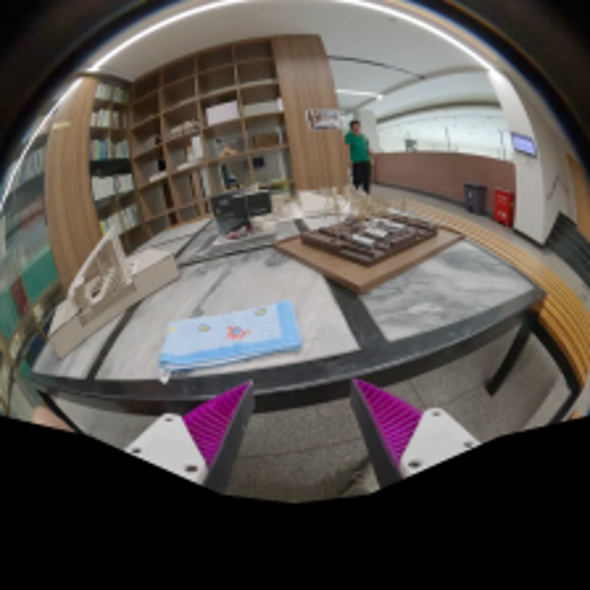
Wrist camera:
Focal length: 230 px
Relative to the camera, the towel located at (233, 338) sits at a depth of 37.1 cm.
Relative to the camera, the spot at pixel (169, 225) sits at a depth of 346.1 cm.
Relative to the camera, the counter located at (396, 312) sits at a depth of 39.2 cm.
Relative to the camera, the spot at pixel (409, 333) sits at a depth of 34.1 cm.
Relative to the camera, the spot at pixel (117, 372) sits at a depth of 33.8 cm.
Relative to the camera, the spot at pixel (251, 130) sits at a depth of 283.1 cm.
